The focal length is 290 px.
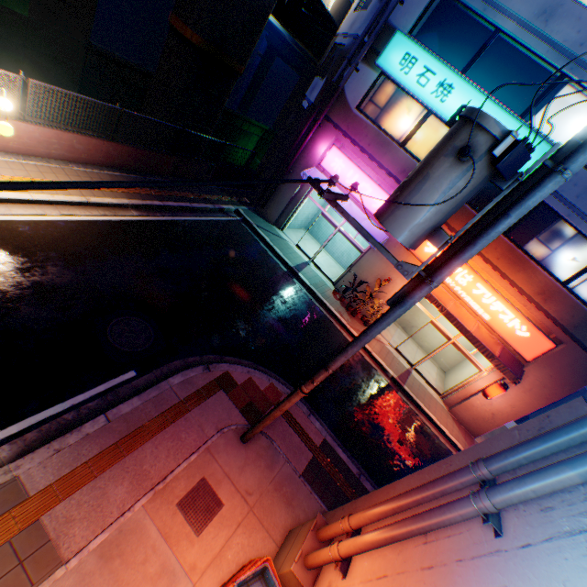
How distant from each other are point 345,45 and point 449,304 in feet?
40.5

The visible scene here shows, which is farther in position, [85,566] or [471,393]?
[471,393]

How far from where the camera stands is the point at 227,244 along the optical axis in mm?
12656

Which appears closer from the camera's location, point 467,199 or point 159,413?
point 467,199

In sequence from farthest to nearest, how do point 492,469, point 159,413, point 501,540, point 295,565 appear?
point 159,413 → point 295,565 → point 492,469 → point 501,540

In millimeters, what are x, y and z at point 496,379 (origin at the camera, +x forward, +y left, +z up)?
(12781, -8847, -3735)

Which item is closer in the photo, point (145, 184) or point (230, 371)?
point (145, 184)

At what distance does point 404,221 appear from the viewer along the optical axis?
12.6ft

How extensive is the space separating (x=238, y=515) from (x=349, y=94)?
15375 mm

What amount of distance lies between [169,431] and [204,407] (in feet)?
3.14

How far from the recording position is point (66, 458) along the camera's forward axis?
4.82 meters

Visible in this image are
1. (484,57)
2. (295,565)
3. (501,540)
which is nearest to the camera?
(501,540)

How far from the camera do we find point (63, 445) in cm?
491

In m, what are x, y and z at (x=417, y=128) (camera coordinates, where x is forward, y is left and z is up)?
(12.10, -5.12, 6.79)

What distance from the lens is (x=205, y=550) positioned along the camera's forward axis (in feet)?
16.6

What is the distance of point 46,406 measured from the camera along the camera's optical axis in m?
5.29

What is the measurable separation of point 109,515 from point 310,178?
6244 mm

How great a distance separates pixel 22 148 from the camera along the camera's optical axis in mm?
8594

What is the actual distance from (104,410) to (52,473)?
1.28 meters

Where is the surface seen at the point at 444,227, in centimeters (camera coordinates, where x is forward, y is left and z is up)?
(1227, -631, 278)

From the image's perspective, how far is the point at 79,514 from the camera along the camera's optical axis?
4477mm

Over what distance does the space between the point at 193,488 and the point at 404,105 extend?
15.2 meters

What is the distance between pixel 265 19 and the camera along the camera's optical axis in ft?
40.8
